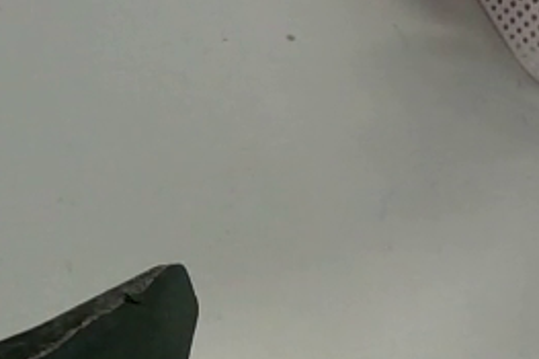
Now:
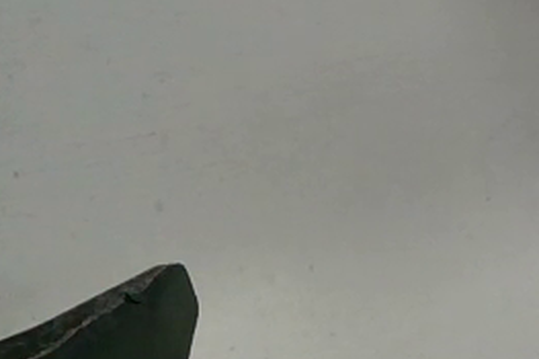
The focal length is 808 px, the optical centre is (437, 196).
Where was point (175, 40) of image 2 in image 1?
[82, 110]
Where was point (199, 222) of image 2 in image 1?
[108, 279]
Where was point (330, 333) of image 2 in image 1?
out of view
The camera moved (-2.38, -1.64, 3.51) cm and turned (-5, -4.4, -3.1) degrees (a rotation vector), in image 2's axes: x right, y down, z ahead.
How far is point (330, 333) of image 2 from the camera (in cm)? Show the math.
Match in image 1: out of view, so can't triangulate
Depth: about 45.0 cm
